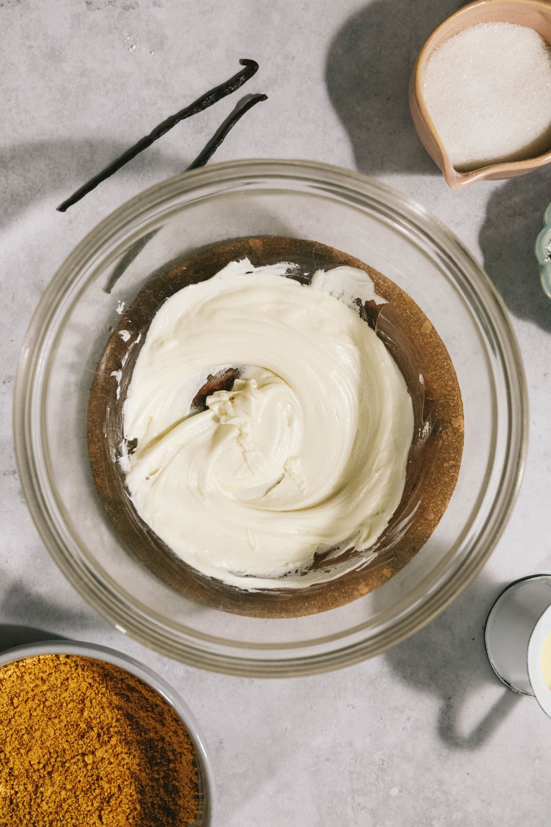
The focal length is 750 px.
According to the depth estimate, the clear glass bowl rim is 14.3 in from the camera.
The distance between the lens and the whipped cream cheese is 15.1 in.
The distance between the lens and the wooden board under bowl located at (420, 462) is 15.2 in.
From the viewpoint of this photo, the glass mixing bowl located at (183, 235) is 14.7 in away.
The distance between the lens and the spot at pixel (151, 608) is 14.6 in.
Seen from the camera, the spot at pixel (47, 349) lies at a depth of 14.3 in.
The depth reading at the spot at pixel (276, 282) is 15.1 in.
